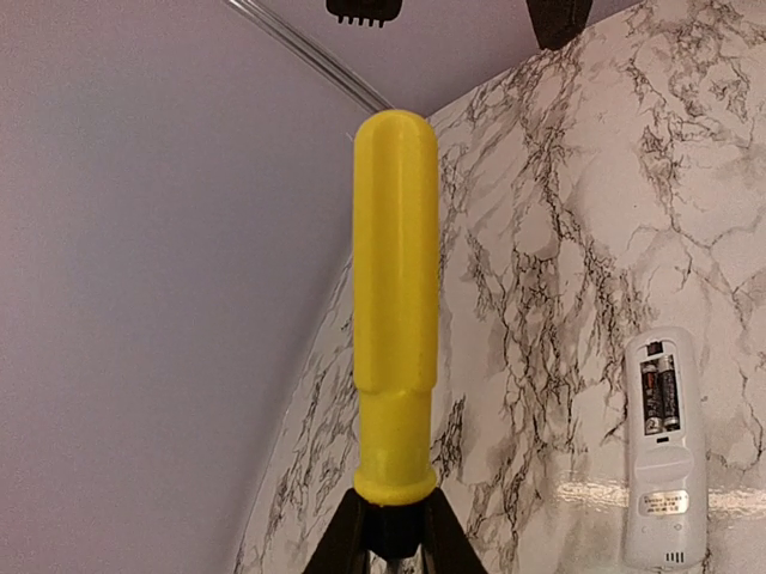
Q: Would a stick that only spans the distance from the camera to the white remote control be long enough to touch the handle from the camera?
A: yes
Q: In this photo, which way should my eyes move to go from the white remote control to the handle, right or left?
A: left
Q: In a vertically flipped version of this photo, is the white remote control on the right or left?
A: right
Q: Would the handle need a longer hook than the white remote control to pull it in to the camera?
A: no
